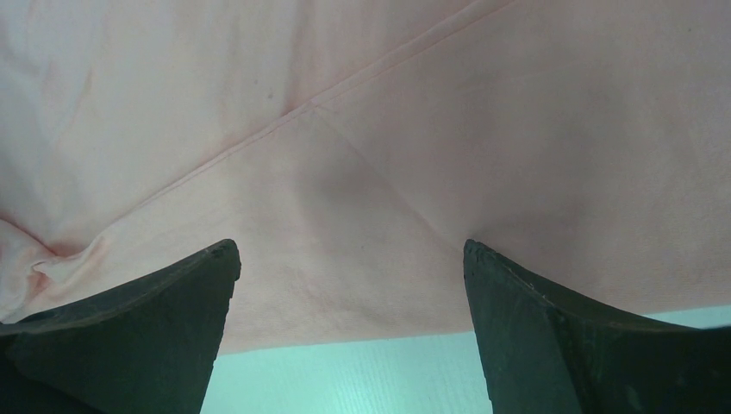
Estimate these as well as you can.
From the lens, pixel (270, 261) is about 19.9 cm away.
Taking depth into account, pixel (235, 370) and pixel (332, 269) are 11.4 cm apart.
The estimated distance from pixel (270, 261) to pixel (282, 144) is 6.5 cm.
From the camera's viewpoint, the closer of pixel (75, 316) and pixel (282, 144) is pixel (75, 316).
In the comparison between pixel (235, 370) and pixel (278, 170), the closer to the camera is pixel (278, 170).
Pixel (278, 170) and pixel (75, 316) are 11.6 cm apart.
